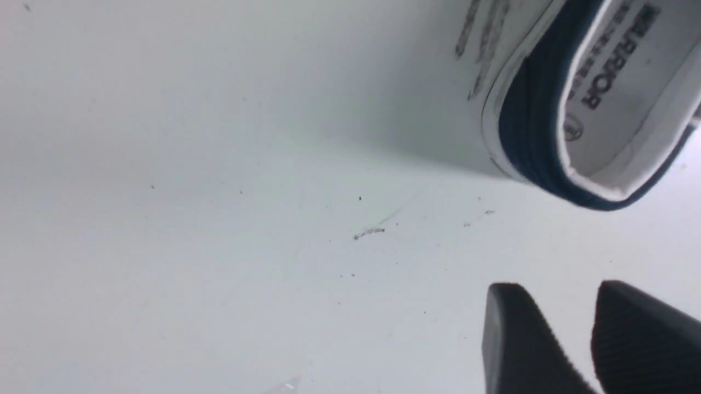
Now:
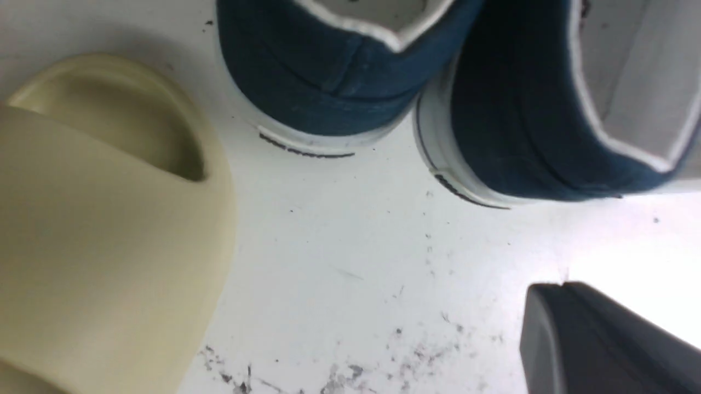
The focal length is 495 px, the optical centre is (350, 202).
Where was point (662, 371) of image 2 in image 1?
on the gripper
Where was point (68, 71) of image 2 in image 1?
out of view
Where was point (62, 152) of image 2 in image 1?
out of view
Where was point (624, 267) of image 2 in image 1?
out of view
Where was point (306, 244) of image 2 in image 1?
out of view
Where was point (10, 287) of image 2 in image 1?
out of view
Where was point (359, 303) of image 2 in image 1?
out of view
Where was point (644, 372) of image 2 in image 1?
on the gripper
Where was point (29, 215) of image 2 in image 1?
out of view
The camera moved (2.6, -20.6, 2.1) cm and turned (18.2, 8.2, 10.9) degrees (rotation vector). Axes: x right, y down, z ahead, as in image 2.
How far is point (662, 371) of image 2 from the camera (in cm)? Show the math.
Match in image 1: it moves with the camera, so can't triangulate
Depth by eye ~ 8.1 cm
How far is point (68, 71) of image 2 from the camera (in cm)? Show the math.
Match in image 1: out of view, so can't triangulate
Depth by eye ~ 20.3 cm
